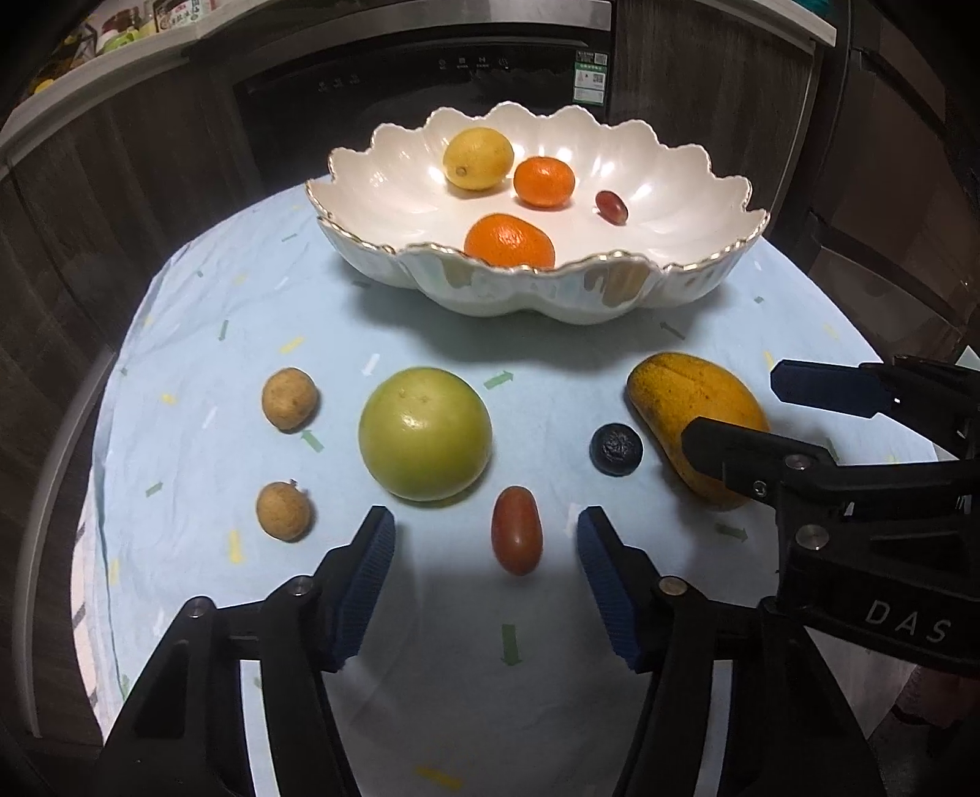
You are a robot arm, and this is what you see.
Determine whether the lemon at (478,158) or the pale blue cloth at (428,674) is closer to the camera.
The pale blue cloth.
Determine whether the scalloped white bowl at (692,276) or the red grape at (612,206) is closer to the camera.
The scalloped white bowl.
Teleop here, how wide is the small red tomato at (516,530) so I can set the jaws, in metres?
0.017 metres.
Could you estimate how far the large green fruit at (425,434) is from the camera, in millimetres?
114 millimetres.
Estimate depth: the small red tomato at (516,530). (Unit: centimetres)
11.9 centimetres.
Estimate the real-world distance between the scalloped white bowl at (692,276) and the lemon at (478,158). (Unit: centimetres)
18.8 centimetres.
